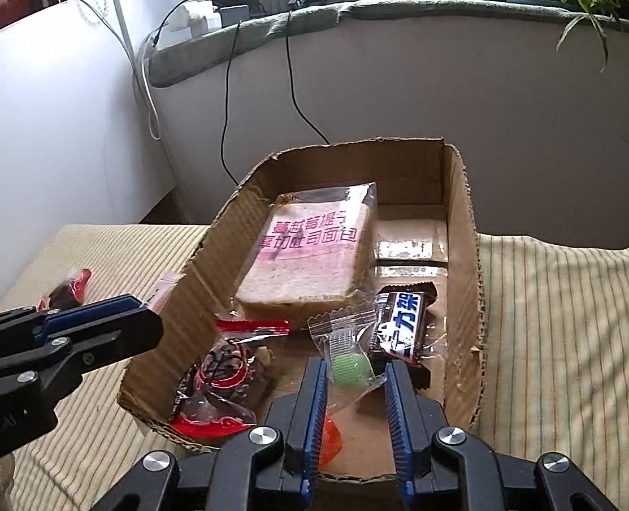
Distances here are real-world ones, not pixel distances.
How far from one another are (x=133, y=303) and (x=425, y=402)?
5.56 inches

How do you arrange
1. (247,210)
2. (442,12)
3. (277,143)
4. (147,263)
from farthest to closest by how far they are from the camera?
1. (277,143)
2. (442,12)
3. (147,263)
4. (247,210)

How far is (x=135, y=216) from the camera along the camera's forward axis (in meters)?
0.706

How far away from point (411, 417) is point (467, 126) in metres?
0.522

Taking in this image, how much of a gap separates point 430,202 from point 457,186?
0.061 meters

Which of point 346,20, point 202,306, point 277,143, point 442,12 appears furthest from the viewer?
point 277,143

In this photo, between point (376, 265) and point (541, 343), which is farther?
point (376, 265)

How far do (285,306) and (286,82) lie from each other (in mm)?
462

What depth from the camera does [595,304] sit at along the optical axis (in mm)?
187

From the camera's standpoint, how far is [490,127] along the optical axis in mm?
472

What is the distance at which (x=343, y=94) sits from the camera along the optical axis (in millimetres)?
526

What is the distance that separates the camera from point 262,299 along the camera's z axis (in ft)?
0.723

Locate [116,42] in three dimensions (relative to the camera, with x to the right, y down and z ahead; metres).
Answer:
(-0.431, -0.456, 0.548)

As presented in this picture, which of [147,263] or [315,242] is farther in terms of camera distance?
[147,263]

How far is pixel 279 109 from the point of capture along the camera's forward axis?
1.896ft

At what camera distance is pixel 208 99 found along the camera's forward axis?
608 millimetres

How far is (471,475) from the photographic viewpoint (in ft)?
0.187

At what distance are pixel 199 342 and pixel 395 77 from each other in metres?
0.466

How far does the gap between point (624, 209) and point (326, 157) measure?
0.561 meters

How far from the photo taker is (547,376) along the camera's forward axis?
0.167m

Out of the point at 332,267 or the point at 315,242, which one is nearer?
the point at 332,267

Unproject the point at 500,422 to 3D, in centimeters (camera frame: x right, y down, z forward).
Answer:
(10.1, 9.1, 15.5)

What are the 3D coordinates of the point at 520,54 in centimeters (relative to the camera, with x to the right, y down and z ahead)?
(28.6, -30.0, 37.7)
